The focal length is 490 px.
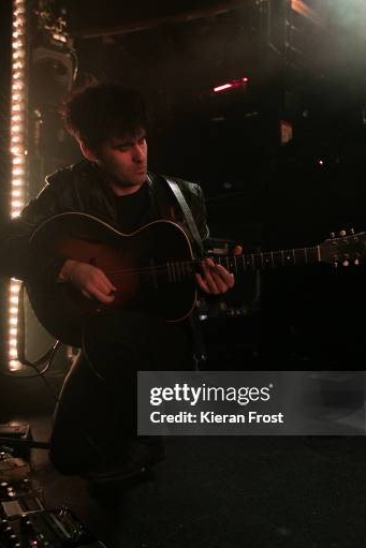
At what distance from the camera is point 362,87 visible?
6.37 m

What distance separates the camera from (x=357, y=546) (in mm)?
1609

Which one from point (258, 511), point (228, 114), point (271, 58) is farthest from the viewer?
point (271, 58)

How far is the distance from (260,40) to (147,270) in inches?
228

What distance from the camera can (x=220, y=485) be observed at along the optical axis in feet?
6.98

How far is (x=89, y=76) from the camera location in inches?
192

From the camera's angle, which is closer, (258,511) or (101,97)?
(258,511)

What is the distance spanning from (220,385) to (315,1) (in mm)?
6129

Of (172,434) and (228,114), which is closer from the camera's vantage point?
(172,434)

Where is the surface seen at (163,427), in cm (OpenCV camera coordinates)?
(-11, 85, 269)

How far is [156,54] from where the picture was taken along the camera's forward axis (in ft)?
23.5

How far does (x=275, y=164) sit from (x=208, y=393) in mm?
1937

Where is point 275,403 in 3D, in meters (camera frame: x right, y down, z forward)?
(0.66, 0.92, 3.45)

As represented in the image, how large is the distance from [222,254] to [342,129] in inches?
73.9

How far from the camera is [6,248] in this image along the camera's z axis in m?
2.29

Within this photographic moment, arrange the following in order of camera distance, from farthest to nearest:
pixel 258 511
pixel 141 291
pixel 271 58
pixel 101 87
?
1. pixel 271 58
2. pixel 101 87
3. pixel 141 291
4. pixel 258 511

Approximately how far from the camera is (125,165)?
7.82ft

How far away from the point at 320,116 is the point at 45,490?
4.20m

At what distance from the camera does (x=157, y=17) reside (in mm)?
7135

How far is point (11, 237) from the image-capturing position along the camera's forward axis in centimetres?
233

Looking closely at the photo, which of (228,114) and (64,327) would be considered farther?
(228,114)

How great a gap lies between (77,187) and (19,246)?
0.42 m

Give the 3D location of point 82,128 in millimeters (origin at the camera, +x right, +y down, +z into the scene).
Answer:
(-524, -757, 2593)
